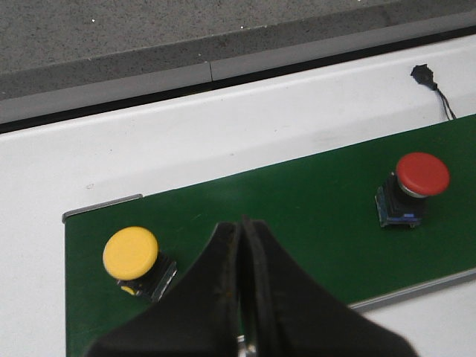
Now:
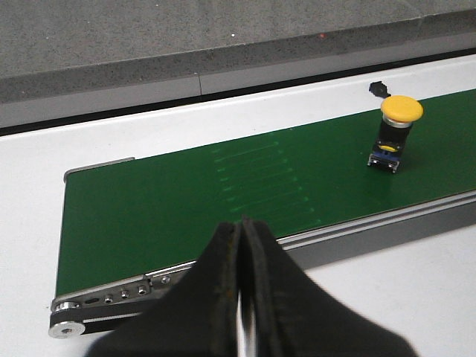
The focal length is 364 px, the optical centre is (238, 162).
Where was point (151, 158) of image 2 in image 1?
[158, 196]
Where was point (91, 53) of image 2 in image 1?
[80, 42]
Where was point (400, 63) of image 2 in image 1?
[450, 34]
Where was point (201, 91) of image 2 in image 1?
[212, 78]
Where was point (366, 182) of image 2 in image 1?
[413, 238]
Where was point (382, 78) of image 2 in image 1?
[429, 57]
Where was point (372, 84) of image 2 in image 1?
[415, 68]
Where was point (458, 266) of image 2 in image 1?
out of view
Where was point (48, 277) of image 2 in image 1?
[57, 325]
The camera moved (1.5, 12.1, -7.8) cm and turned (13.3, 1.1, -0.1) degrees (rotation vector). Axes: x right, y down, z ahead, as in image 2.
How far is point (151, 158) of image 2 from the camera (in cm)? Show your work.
In image 1: (158, 196)
Lens distortion: small
With the camera's turn undone = (158, 196) rotated by (-13.3, -1.1, 0.1) degrees = (146, 285)
Shift in y = 285 − 158 = 127 px
Pixels from centre = 285 − 162 = 123 px
Depth = (focal length × move down − pixels from centre × move ahead) / shift = (364 × 12.1 − 123 × (-7.8)) / 127 = (4404.4 − (-959.4)) / 127 = 5363.8 / 127 = 42.2 cm
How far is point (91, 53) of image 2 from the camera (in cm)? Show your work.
In image 1: (80, 42)
Lens distortion: small
With the camera's turn undone = (80, 42) rotated by (-13.3, -1.1, 0.1) degrees = (79, 130)
Shift in y = 130 − 53 = 77 px
Pixels from centre = 130 − 162 = -32 px
Depth = (focal length × move down − pixels from centre × move ahead) / shift = (364 × 12.1 − (-32) × (-7.8)) / 77 = (4404.4 − 249.6) / 77 = 4154.8 / 77 = 54.0 cm
